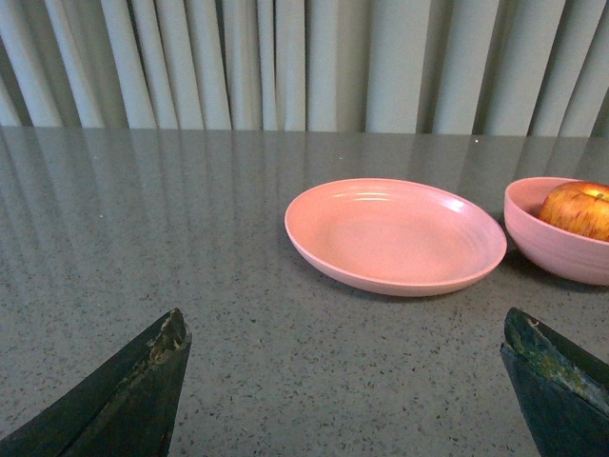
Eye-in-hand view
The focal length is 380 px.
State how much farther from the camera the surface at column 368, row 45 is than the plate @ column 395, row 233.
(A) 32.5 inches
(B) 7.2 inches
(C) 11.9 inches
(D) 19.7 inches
(C)
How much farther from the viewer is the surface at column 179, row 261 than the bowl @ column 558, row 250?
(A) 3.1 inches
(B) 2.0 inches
(B)
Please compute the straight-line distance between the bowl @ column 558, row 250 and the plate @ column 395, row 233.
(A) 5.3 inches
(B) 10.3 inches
(A)
